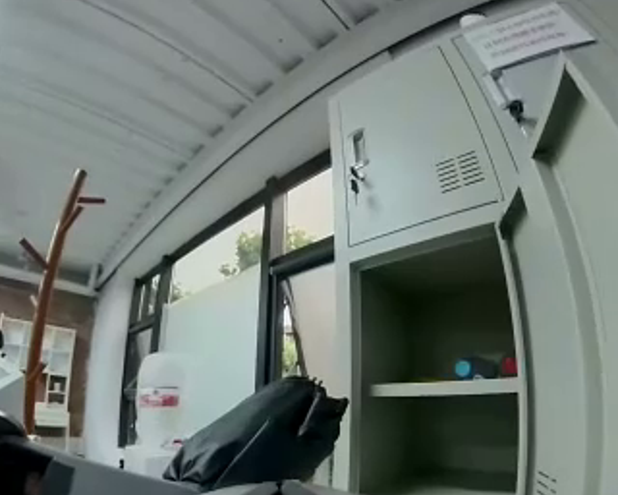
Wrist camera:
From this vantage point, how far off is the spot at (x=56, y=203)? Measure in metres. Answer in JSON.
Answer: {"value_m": 2.45}
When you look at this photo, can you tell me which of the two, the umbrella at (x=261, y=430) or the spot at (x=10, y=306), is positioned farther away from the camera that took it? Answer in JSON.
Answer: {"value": "spot at (x=10, y=306)"}
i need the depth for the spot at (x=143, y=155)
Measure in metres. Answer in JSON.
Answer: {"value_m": 2.20}
